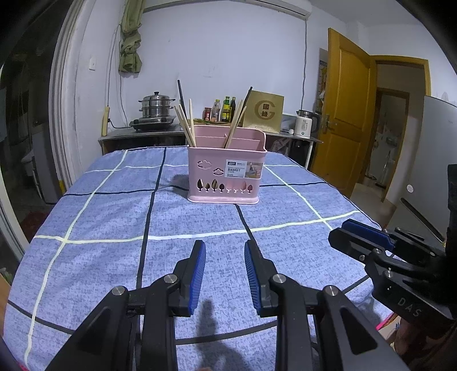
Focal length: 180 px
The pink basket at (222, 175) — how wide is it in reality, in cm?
13.7

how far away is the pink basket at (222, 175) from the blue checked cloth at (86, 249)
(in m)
0.271

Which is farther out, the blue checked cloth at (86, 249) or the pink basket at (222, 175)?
pink basket

